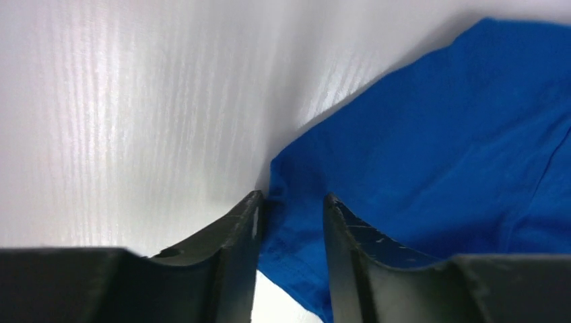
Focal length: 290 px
What is the distance between point (207, 161) and point (40, 125), measured point to point (centimeters)?
Estimated: 7.0 centimeters.
I'm wondering how far point (504, 40) is from point (186, 138). Use centimeters.
Approximately 15.4 centimeters.
Depth estimate for point (58, 76), please. Use centimeters.
I'd estimate 11.5 centimeters.
Can you tell if point (40, 125) is more than 30 centimeters away from the camera? Return a boolean.
False
